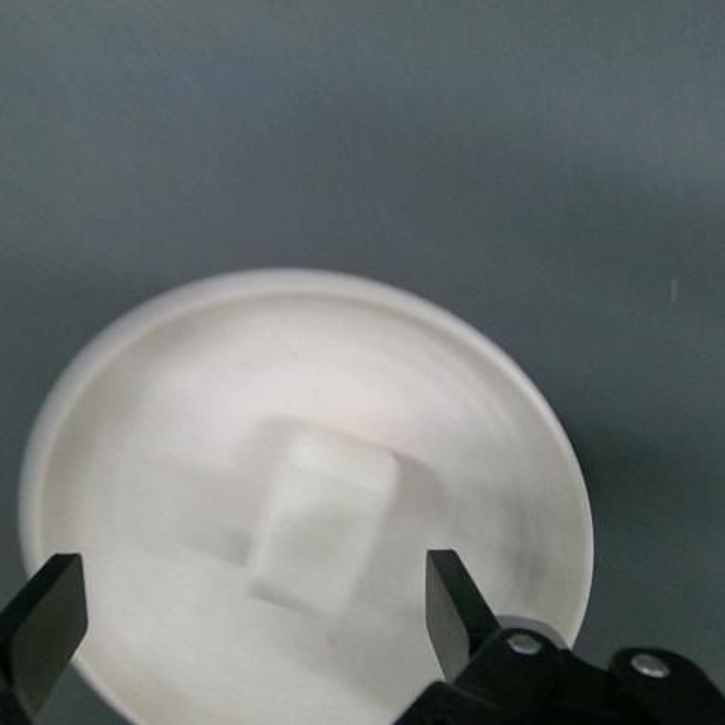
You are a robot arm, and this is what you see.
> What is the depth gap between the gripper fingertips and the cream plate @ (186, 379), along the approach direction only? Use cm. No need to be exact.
Around 6 centimetres to go.
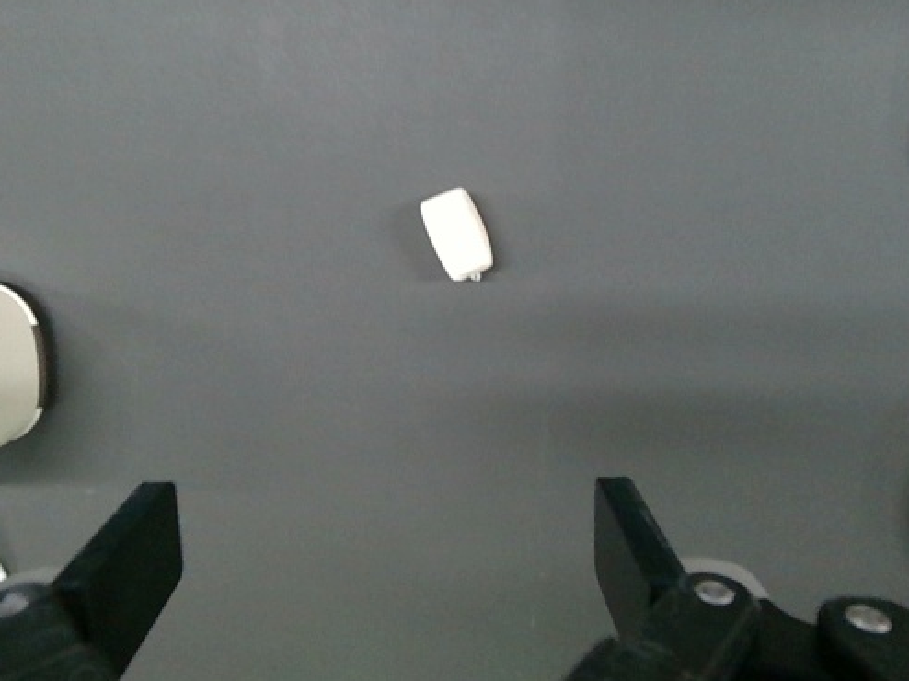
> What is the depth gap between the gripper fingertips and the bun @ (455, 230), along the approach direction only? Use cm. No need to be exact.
Around 35 centimetres to go.
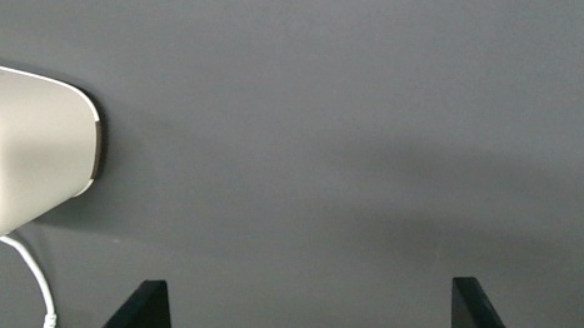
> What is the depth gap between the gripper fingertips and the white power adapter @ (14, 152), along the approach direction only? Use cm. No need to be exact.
Around 25 centimetres to go.
